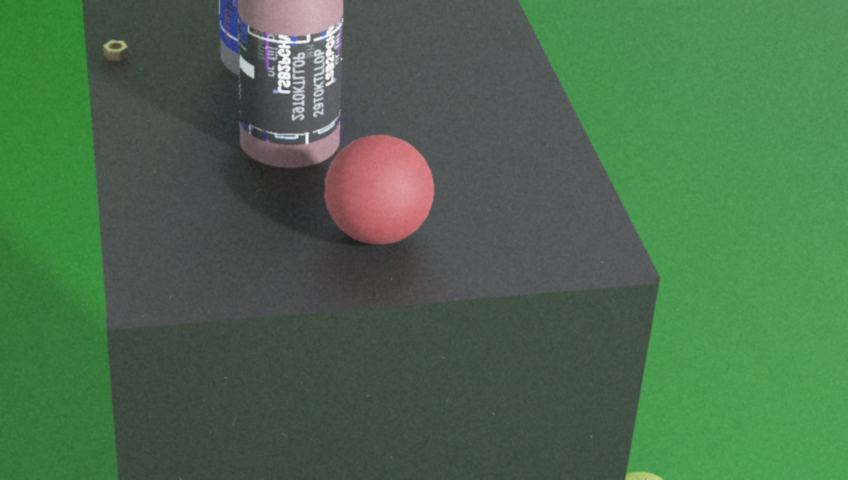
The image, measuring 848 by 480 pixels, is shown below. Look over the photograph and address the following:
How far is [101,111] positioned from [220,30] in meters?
0.094

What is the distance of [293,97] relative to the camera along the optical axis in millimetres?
893

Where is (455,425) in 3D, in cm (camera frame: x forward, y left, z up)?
(88.2, -1.7, -9.9)

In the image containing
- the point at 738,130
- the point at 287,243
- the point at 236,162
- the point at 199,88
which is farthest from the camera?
the point at 738,130

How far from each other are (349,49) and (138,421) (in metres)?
0.303

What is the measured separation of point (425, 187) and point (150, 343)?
6.26 inches

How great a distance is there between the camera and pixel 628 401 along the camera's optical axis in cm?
89.7

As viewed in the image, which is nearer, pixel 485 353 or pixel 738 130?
pixel 485 353

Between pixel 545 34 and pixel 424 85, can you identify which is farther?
pixel 545 34

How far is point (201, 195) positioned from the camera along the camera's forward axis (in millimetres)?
893

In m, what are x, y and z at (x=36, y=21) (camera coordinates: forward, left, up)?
(2.508, 0.589, 0.332)

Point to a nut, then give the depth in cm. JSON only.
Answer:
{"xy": [115, 50], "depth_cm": 100.0}

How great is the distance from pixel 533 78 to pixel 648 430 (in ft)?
2.959

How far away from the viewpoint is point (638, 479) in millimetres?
1674

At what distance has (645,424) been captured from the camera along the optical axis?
6.058ft

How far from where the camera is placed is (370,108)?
97.4cm

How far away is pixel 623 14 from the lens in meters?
2.625

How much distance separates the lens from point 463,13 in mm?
1075
